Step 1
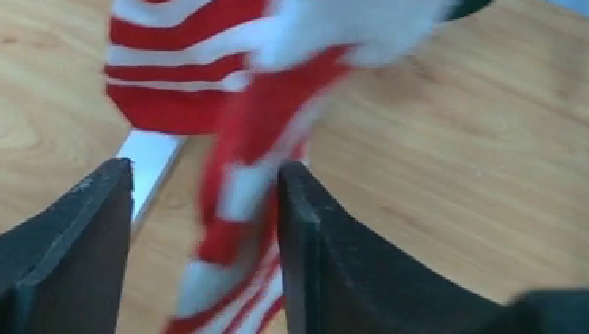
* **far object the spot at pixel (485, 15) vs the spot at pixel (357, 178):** The spot at pixel (485, 15).
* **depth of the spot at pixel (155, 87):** 11.4 inches.
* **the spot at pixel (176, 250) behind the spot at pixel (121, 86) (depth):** 4.8 inches.
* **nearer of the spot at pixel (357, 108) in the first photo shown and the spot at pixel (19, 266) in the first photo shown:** The spot at pixel (19, 266) in the first photo shown.
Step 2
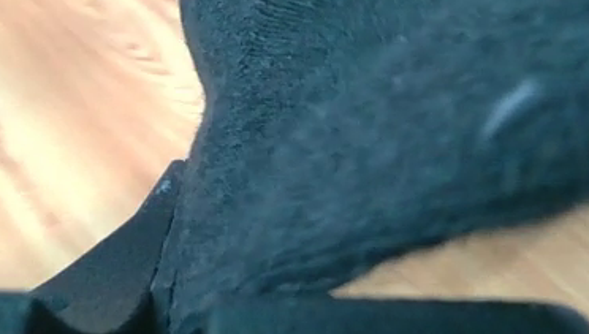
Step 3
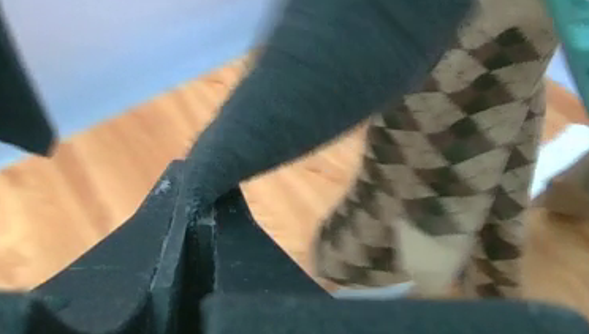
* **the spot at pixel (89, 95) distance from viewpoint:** 27.5 inches.
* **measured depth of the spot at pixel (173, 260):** 3.6 inches.
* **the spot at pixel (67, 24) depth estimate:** 25.2 inches.
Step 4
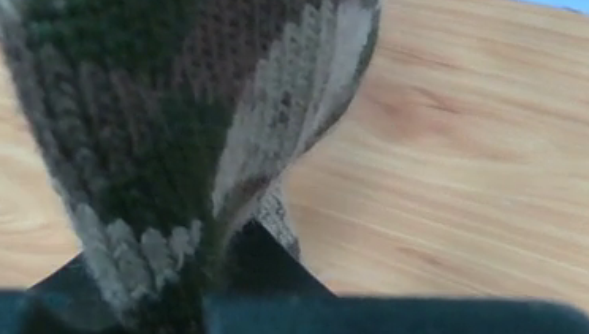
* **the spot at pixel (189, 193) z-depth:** 2.9 inches.
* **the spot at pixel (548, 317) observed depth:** 1.4 inches.
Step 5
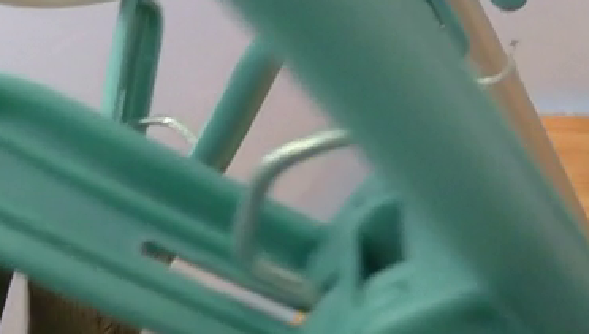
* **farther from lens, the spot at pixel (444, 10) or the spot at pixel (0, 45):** The spot at pixel (0, 45).
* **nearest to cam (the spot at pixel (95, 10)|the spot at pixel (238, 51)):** The spot at pixel (95, 10).
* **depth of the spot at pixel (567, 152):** 26.6 inches.
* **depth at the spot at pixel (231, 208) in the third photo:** 4.4 inches.
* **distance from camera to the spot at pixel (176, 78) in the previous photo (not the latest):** 2.5 inches.
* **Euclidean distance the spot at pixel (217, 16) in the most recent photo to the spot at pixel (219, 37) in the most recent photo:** 0.8 inches.
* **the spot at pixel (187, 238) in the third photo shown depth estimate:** 3.9 inches.
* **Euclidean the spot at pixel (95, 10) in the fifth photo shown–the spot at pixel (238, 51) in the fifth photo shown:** 6.3 inches.
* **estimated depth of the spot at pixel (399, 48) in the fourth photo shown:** 21.2 inches.
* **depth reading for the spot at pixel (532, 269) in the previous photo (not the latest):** 16.7 inches.
